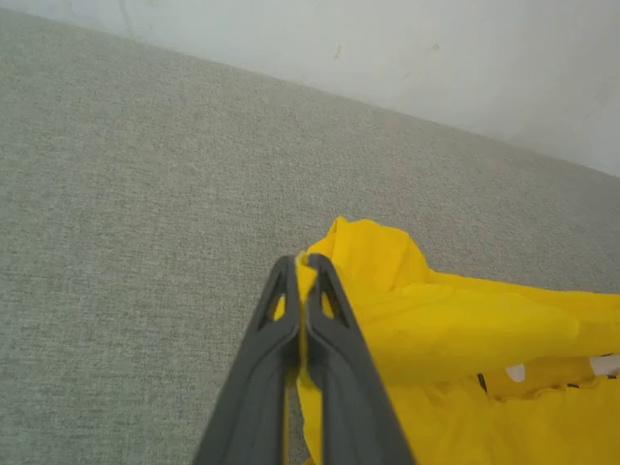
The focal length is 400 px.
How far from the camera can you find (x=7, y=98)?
258mm

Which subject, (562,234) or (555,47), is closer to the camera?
(562,234)

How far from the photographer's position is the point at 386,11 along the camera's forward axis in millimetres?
489

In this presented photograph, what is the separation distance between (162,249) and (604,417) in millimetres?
271

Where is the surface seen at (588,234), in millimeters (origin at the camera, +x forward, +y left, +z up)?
(393, -274, -3)

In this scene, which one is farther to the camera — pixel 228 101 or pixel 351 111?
pixel 351 111

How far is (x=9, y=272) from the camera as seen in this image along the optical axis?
0.186 meters

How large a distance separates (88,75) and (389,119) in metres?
0.284

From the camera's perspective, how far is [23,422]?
0.158 meters

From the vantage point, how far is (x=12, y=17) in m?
0.336

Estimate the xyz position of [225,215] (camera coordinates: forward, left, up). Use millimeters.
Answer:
(247, 51, 10)

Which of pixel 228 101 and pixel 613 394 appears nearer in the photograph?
pixel 613 394

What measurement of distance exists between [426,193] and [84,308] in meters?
0.257

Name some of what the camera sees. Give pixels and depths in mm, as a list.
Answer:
- scuffed pale wall (450, 22): 508 mm

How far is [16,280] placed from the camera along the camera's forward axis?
185 mm

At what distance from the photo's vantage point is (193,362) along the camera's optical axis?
0.189 m

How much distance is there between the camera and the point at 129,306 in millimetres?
194

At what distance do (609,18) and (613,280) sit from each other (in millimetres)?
399
